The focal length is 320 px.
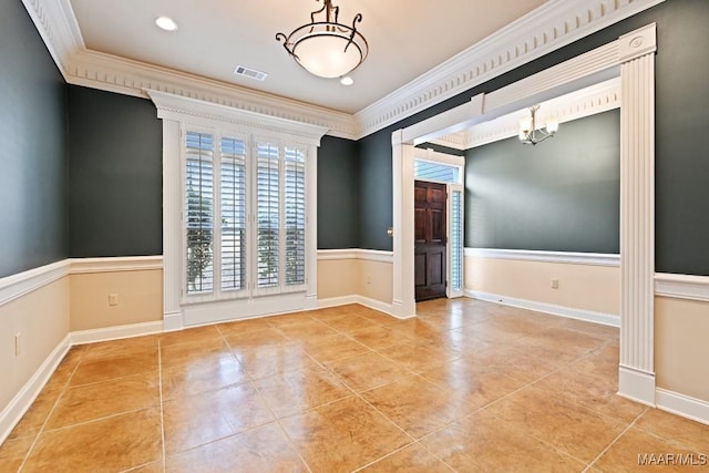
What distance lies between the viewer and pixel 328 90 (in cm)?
427

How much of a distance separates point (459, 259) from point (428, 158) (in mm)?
1955

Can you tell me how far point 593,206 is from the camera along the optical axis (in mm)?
4289

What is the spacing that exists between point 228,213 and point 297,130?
5.28 feet

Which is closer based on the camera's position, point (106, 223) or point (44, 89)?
point (44, 89)

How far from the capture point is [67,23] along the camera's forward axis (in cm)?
282

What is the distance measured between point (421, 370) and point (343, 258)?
2.78 metres

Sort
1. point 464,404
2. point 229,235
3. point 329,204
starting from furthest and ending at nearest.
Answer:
point 329,204
point 229,235
point 464,404

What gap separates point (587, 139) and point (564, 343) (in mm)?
2808

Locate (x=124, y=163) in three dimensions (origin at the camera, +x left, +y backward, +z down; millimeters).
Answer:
(2633, -3660, -837)

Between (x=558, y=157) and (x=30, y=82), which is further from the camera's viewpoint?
(x=558, y=157)

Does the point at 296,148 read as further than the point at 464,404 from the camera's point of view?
Yes

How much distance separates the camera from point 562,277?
4598mm

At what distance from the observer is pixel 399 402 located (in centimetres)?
226

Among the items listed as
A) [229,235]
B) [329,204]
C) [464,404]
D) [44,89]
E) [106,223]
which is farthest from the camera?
[329,204]

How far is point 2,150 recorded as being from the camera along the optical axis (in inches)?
78.2

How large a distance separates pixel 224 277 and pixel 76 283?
1.49m

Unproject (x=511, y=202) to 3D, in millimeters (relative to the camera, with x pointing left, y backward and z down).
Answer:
(-2602, -5305, -570)

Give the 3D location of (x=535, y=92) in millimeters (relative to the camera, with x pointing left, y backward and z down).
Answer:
(-1624, -2865, -1291)

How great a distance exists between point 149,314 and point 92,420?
6.28ft

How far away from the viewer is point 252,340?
11.7 ft

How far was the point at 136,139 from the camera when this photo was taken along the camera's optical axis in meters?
3.72

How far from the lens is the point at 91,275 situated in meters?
3.50
